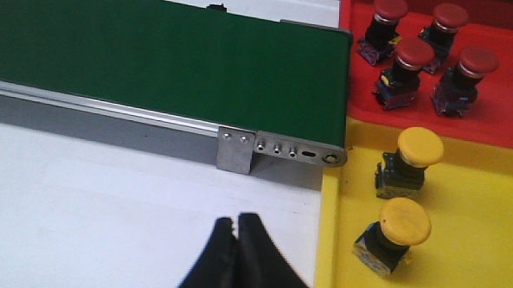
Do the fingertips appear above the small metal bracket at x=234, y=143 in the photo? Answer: No.
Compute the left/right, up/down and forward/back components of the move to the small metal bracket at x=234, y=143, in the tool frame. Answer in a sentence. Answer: The hand-frame displacement from the fingertips to the small metal bracket at x=234, y=143 is 0.4 cm left, 7.3 cm down and 25.9 cm forward.
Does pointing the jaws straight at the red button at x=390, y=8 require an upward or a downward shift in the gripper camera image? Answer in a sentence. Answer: In my own camera frame, to point at the red button at x=390, y=8 I have to go up.
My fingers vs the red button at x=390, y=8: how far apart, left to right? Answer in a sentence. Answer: The horizontal offset in the image from the tool tip to the red button at x=390, y=8 is 16.6 cm right.
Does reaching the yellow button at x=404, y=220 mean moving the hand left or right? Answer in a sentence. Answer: To reach the yellow button at x=404, y=220, the hand has to go right.
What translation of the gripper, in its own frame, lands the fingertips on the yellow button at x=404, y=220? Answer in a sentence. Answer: The fingertips will meet the yellow button at x=404, y=220 after a gripper-frame move of 12.3 cm right, 10.3 cm down and 18.0 cm forward.
